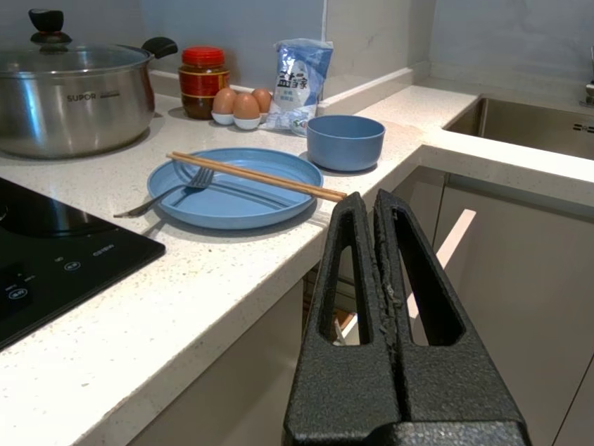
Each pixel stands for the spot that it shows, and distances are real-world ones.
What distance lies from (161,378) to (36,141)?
429 mm

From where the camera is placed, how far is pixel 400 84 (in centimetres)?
108.2

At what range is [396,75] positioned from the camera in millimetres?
1064

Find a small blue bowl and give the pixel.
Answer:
[346, 141]

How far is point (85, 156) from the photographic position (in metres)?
0.670

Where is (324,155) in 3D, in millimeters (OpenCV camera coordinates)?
(39, -94, 637)

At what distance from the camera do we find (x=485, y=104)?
113.9 centimetres

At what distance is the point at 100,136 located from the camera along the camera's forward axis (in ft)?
2.134

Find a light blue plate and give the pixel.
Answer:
(233,195)

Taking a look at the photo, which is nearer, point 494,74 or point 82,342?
point 82,342

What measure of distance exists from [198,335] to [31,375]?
0.112 m

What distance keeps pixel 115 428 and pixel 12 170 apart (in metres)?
0.446

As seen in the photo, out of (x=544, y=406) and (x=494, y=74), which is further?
(x=494, y=74)

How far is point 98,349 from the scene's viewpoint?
34.5 centimetres

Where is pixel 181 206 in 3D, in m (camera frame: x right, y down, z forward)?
(-0.132, -0.019, 0.534)

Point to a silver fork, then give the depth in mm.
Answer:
[166, 195], 510 mm

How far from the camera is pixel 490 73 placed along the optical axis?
1218mm

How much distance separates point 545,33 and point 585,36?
0.311 feet

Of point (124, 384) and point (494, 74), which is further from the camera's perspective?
point (494, 74)

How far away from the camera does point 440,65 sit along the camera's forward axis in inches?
50.32
